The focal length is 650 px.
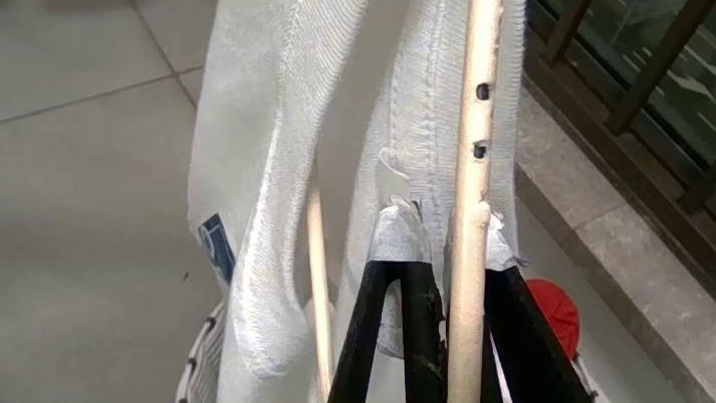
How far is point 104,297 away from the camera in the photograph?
922 millimetres

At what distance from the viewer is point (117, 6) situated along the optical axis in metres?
1.265

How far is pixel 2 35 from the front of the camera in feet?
3.864

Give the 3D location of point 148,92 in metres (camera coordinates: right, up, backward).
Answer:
(-0.364, 0.187, -1.154)

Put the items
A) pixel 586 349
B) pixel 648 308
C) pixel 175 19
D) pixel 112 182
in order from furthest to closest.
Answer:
1. pixel 175 19
2. pixel 112 182
3. pixel 586 349
4. pixel 648 308

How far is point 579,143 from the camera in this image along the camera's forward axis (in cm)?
82.5

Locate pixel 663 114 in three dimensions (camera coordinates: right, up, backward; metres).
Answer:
(0.356, 0.102, -0.753)

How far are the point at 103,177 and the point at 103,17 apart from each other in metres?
0.370

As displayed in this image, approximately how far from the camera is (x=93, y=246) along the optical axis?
0.967 meters

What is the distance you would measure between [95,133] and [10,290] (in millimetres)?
300

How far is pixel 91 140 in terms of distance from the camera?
107.7cm

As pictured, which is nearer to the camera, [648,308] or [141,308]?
[648,308]

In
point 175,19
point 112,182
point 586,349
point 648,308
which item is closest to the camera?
point 648,308

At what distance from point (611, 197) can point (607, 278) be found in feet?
0.371

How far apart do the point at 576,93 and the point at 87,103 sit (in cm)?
79.0

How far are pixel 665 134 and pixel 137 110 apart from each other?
0.828m

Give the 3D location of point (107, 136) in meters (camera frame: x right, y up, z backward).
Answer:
(-0.410, 0.106, -1.088)

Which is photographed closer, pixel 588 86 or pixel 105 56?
pixel 588 86

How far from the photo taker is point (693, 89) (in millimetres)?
703

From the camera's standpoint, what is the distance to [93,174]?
1.039 meters

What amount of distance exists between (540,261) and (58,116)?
0.803m

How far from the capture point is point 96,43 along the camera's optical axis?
1.201 m

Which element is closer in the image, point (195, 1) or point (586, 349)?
point (586, 349)
